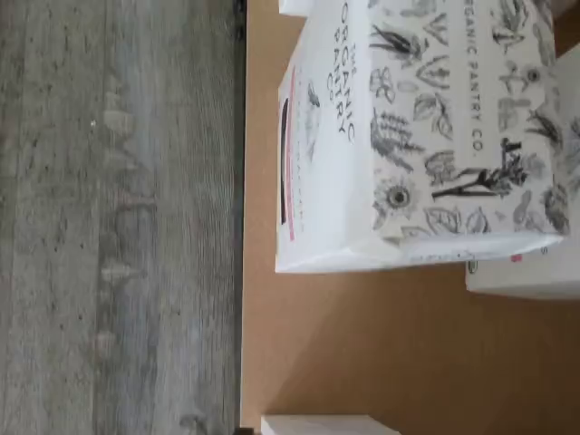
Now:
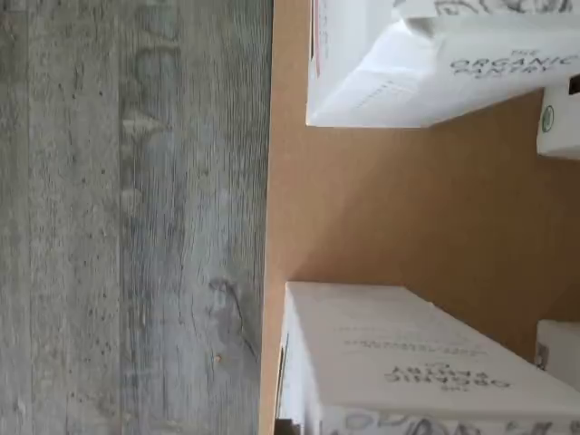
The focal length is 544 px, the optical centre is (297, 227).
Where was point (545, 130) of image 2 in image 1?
[471, 272]
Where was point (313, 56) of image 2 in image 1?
[284, 222]
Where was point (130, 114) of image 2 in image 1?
[108, 263]
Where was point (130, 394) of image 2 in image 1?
out of view
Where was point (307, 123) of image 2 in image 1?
[276, 271]
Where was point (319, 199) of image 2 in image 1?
[288, 337]
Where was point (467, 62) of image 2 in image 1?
[421, 257]
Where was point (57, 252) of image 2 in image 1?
[32, 398]
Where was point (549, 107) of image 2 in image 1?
hidden
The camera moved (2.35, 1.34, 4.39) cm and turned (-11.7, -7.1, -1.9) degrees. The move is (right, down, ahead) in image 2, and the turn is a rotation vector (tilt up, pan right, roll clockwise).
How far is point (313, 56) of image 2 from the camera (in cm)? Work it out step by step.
Match in image 1: (284, 222)
Lens distortion: small
Corrected for the turn = (284, 222) rotated by (11.7, 7.1, 1.9) degrees = (354, 109)
Parallax in y = 109 - 56 = 53 px
Pixels from centre = 109 - 227 = -118 px
Depth = (focal length * move down - pixels from centre * move ahead) / parallax = (544 * 1.34 - (-118) * 4.39) / 53 = (728.96 - (-518.02)) / 53 = 1246.98 / 53 = 23.5 cm
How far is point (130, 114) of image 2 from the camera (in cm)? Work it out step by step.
Match in image 1: (108, 263)
Lens distortion: small
Corrected for the turn = (108, 263) rotated by (11.7, 7.1, 1.9) degrees = (181, 147)
Parallax in x = 181 - 130 = 51 px
Pixels from centre = 181 - 297 = -116 px
Depth = (focal length * move right - pixels from centre * move ahead) / parallax = (544 * 2.35 - (-116) * 4.39) / 51 = (1278.4 - (-509.24)) / 51 = 1787.64 / 51 = 35.1 cm
